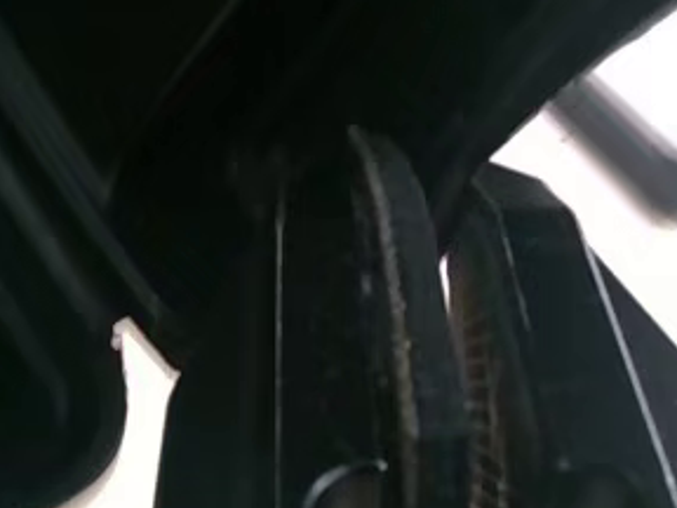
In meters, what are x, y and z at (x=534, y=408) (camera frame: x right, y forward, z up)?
(0.013, 0.063, -0.010)

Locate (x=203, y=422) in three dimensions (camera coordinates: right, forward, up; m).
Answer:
(-0.009, 0.060, -0.011)

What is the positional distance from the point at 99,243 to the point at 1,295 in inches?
0.91

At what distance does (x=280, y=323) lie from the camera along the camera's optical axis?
0.061 metres

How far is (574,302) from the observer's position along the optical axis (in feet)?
0.218

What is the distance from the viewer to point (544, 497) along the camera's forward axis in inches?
2.45

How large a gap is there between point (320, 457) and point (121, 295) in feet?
0.165

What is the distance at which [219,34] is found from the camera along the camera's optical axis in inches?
3.43

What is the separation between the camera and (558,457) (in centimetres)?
6.2

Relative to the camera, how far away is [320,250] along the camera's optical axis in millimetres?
66

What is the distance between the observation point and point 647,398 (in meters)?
0.065

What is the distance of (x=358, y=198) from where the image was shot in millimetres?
69

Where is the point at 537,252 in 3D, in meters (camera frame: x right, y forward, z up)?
(0.015, 0.068, 0.000)

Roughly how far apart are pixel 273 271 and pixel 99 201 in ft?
0.152

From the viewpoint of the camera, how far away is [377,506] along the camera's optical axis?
59 millimetres

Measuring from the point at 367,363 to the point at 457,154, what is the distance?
0.024 meters
